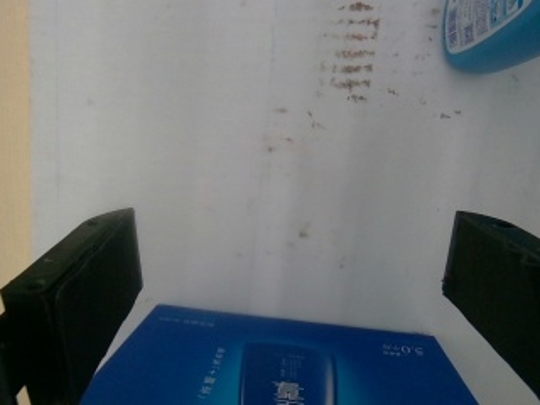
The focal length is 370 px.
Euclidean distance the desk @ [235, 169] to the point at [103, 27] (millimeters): 155
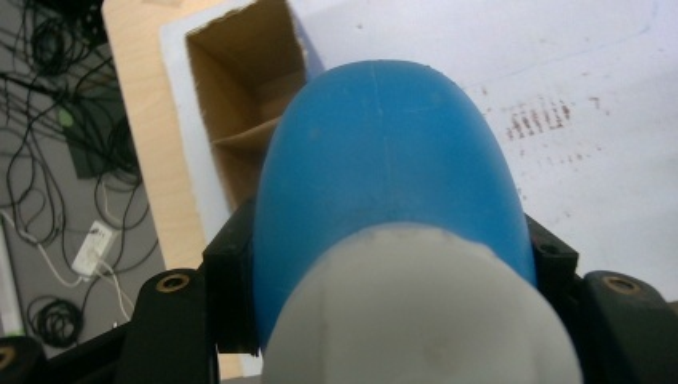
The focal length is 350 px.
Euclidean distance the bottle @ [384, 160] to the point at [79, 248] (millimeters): 1610
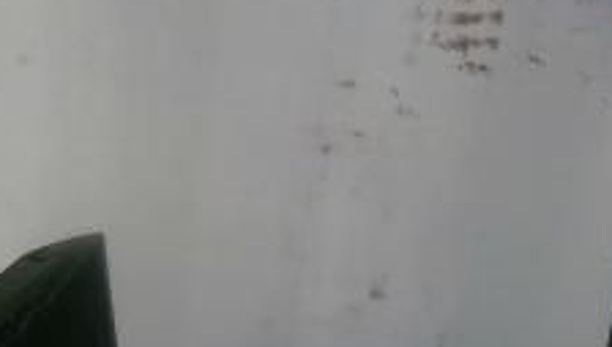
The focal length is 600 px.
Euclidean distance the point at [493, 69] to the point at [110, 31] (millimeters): 182
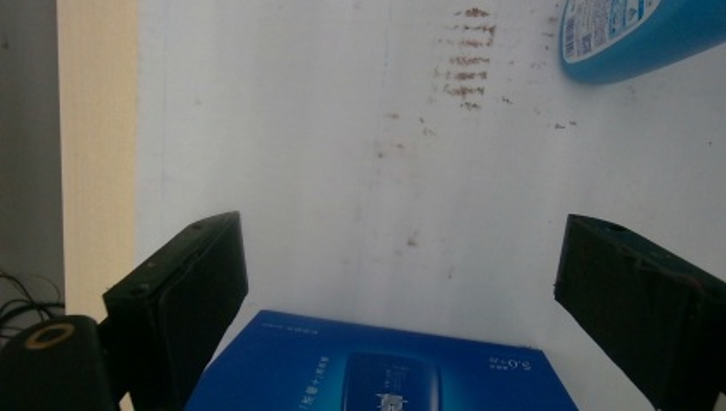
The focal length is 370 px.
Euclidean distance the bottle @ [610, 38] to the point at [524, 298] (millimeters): 197
